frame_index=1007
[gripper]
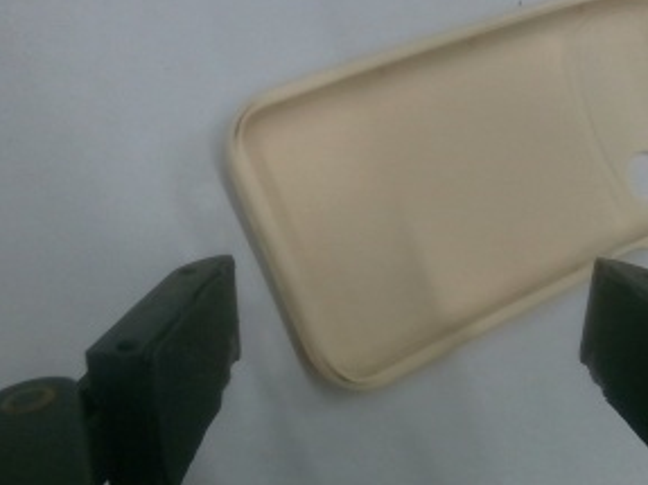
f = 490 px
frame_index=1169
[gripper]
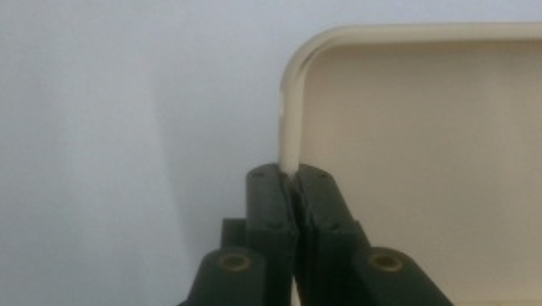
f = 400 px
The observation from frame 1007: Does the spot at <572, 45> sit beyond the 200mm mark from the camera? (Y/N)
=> N
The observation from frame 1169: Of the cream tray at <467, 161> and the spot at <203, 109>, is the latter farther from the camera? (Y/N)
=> Y
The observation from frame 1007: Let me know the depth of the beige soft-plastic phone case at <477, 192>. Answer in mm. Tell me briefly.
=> Roughly 147mm from the viewpoint.
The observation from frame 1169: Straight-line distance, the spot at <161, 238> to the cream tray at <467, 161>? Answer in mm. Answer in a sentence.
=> It's about 111mm.
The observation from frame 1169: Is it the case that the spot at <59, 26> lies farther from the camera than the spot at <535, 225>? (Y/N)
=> Y
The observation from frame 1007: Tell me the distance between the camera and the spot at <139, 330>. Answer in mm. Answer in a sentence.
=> It's 70mm away.
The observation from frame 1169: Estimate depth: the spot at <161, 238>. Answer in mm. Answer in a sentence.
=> The depth is 156mm.
